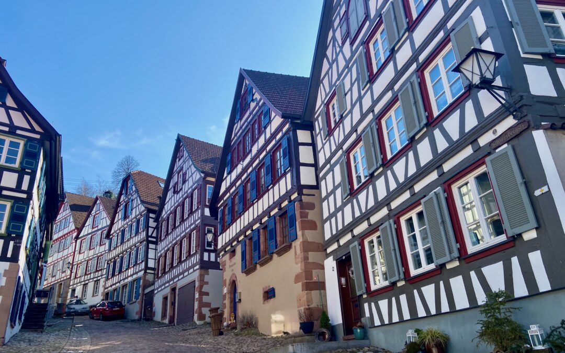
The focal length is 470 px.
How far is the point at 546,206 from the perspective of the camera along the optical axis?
616 cm

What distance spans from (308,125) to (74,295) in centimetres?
3666

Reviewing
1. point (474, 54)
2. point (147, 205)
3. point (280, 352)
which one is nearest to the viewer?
point (474, 54)

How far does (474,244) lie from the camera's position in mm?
7629

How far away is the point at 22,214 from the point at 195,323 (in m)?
9.77

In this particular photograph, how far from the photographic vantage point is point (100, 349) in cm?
1395

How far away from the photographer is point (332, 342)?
10.3 metres

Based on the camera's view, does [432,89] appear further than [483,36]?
Yes

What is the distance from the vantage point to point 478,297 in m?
7.38

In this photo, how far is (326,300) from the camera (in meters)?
13.4

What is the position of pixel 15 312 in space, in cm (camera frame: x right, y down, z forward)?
(-937, 479, 1634)

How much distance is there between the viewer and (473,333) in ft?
24.1

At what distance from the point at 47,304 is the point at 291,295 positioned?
561 inches

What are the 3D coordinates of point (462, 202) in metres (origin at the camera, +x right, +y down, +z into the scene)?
(3.09, 0.45, 8.00)

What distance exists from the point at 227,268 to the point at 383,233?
11.9m

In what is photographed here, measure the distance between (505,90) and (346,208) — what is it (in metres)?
6.15

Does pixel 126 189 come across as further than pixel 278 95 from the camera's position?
Yes

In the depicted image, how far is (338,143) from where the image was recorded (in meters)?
13.3

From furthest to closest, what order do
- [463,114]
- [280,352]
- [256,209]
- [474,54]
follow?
[256,209], [280,352], [463,114], [474,54]

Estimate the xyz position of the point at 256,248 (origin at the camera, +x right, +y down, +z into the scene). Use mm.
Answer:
(-983, 2667, 17344)

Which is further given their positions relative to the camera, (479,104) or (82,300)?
(82,300)

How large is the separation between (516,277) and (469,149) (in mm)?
2229

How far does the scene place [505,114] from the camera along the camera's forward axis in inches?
275
